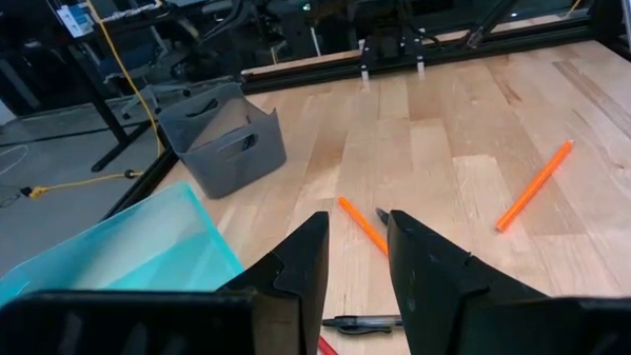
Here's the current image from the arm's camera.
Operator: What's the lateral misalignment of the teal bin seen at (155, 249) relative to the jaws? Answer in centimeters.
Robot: 21.4 left
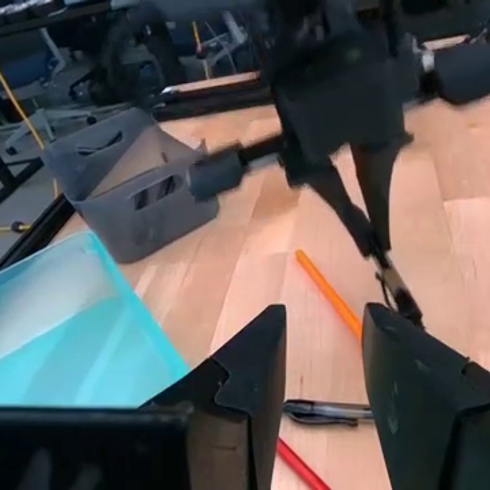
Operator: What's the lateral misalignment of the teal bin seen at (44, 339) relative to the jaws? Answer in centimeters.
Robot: 22.1 left
